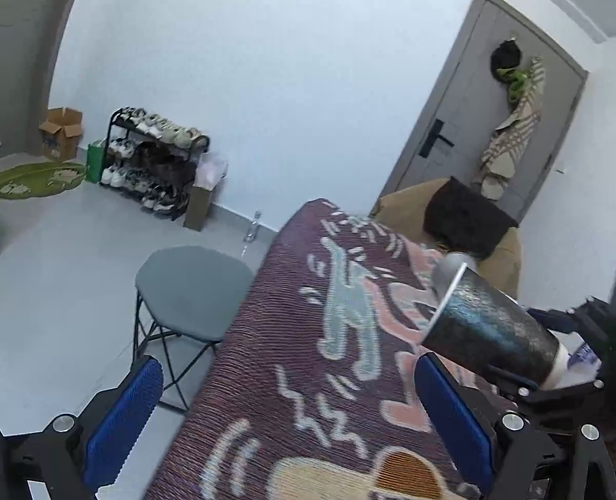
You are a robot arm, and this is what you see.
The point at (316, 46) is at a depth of 145.1 centimetres.
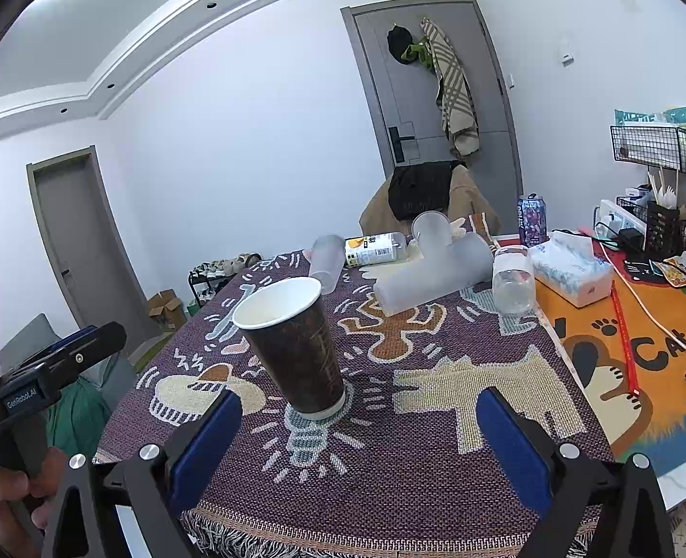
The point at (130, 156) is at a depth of 198.8 centimetres.
